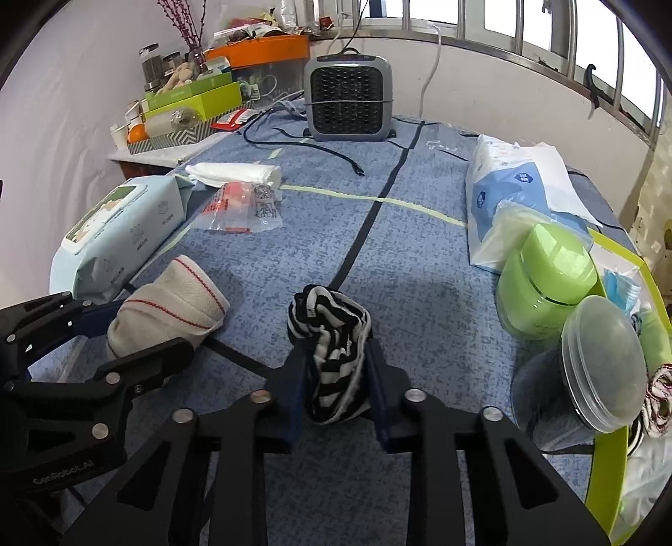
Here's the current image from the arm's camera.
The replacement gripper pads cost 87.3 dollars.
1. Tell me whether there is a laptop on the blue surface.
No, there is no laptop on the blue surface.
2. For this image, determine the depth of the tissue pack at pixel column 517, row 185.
around 12.5 cm
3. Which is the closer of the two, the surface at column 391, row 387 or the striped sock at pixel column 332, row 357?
the surface at column 391, row 387
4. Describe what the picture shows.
A black gripper holds a rolled black-and-white striped cloth item over a blue surface, with another gripper and a beige roll at the left, and packets, containers and a small grey box-shaped device around them.
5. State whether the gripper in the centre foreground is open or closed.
Partly closed, around an item
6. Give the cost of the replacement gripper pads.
87.3 dollars
